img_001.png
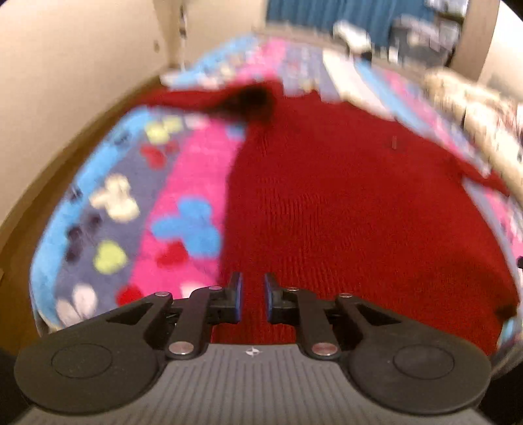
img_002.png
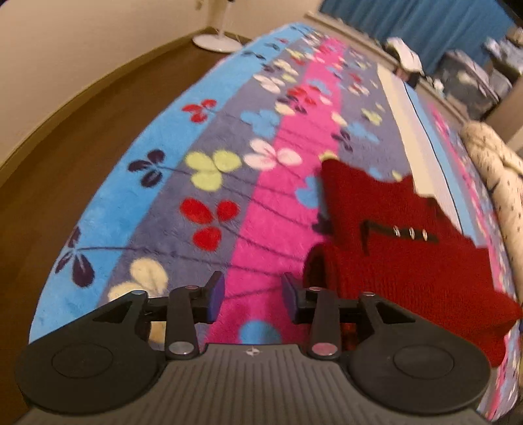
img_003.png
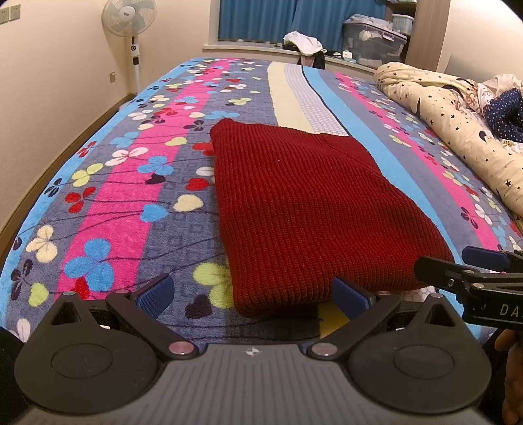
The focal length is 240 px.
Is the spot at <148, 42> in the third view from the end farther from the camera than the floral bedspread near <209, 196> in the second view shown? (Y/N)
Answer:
Y
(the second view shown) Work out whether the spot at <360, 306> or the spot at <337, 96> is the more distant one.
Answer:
the spot at <337, 96>
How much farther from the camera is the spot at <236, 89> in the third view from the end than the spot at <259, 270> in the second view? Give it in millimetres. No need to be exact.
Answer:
132 millimetres
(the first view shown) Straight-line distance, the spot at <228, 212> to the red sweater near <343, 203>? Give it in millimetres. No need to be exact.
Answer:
140 millimetres
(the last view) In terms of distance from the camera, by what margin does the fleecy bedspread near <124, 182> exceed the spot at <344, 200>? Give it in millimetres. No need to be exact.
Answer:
114 millimetres
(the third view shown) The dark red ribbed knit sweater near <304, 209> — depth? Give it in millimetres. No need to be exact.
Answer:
228 millimetres
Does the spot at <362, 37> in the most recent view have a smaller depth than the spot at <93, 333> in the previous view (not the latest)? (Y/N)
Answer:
N
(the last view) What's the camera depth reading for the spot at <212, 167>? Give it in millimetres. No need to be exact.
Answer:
404 millimetres
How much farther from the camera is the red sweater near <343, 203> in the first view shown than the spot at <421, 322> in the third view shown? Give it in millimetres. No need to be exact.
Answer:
225 millimetres
